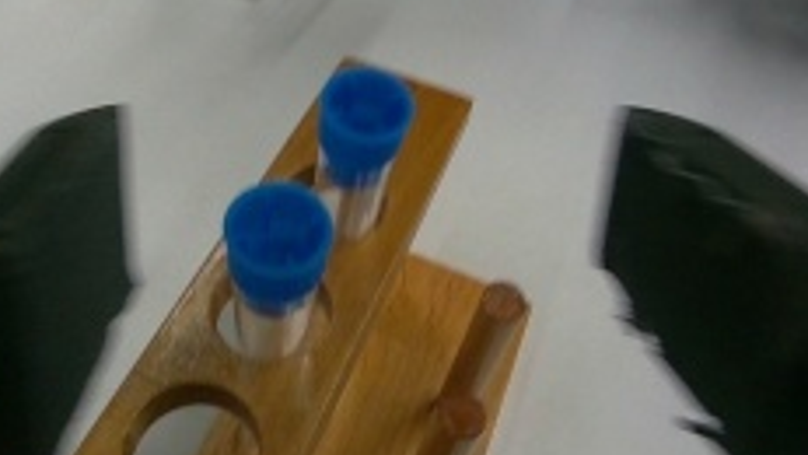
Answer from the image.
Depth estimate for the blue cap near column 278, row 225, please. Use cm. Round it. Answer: It's about 11 centimetres away.
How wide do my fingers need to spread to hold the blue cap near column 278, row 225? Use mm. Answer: Just about 14 millimetres.
